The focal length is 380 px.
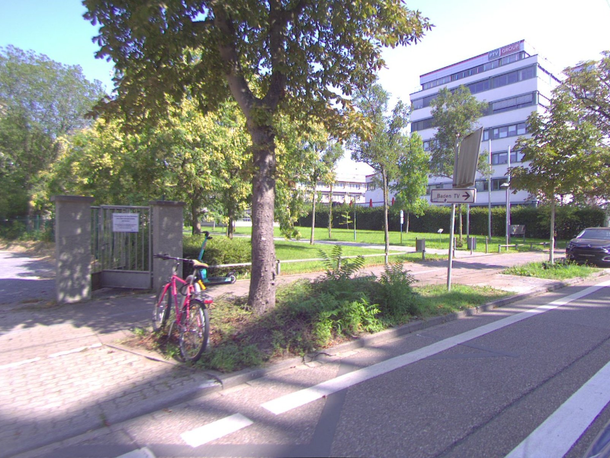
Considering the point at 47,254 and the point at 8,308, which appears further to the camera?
the point at 47,254

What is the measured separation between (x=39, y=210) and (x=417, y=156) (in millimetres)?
35413

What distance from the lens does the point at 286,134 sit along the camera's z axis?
17.3 ft

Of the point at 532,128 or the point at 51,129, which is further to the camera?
the point at 51,129

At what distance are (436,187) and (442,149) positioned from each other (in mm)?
14677

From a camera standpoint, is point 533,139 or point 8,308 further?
point 533,139

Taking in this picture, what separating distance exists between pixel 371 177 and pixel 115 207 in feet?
66.9

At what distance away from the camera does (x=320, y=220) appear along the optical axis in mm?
62074

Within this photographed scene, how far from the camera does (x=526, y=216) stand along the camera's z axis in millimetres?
37150

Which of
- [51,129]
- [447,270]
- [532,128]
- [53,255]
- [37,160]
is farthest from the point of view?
[37,160]

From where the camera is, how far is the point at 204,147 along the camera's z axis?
1072 cm

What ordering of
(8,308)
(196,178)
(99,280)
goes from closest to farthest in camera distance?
(8,308) → (99,280) → (196,178)

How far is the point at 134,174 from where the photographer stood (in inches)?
414

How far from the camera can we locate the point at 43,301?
286 inches

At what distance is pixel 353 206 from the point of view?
56513 millimetres

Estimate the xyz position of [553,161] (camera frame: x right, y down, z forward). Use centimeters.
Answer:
(794, -208, 1170)

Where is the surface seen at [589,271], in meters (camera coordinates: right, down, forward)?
(8.92, 1.28, 11.42)

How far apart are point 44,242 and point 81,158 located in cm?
1775

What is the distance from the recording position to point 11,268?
15.7 metres

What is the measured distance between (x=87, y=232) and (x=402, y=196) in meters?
35.0

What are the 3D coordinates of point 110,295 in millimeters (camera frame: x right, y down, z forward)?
(-3837, 1269, 7729)

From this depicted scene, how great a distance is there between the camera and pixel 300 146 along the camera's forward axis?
13.8m

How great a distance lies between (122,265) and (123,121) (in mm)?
4035
